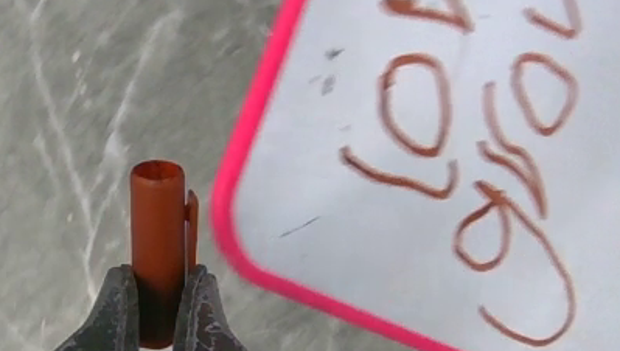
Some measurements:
Question: Is the spot at pixel (112, 176) nearer to the camera than the spot at pixel (468, 284), or the other way round?
Answer: the spot at pixel (468, 284)

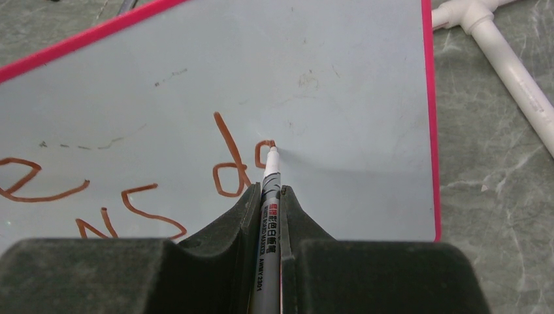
Question: Is the spot at pixel (255, 127) nearer to the camera than the spot at pixel (317, 19), or the other way round?
Answer: the spot at pixel (317, 19)

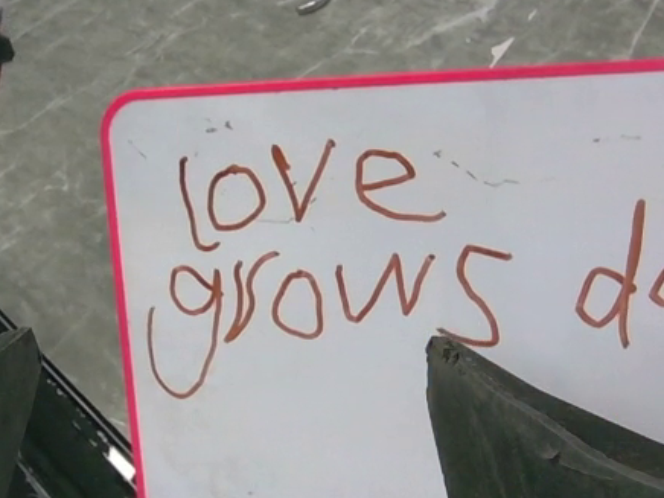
Question: Is the spot at pixel (539, 255) nearer to the camera than the spot at pixel (591, 456), or the other way round?
Answer: the spot at pixel (591, 456)

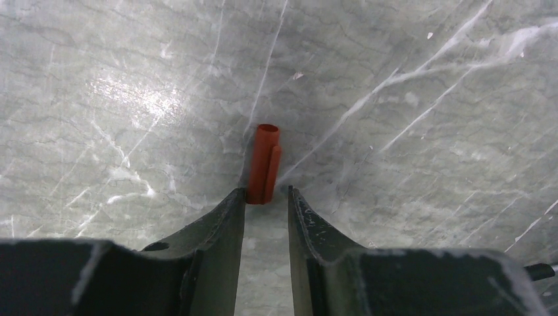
Question: Is the spot at pixel (155, 41) nearer to the camera than the spot at pixel (270, 273), or the other way round?
Answer: the spot at pixel (155, 41)

